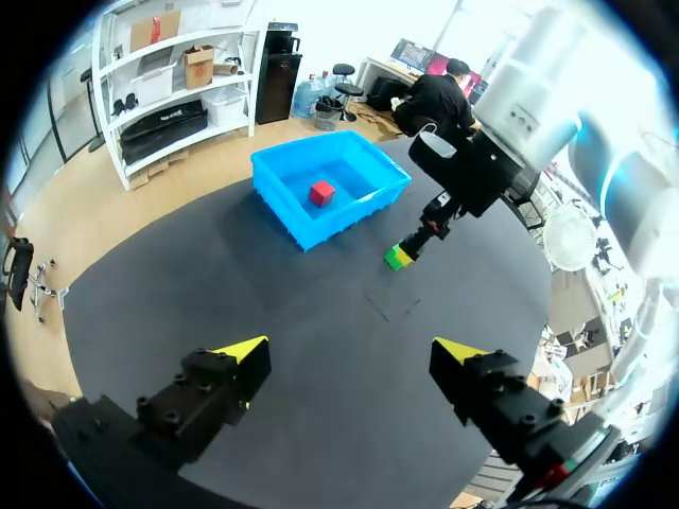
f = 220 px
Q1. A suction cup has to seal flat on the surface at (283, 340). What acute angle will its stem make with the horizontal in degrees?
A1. 90

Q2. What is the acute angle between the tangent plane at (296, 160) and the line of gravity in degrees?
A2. 4

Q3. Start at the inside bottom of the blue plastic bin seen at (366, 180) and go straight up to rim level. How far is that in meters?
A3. 0.068

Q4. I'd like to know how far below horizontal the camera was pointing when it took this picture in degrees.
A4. 56

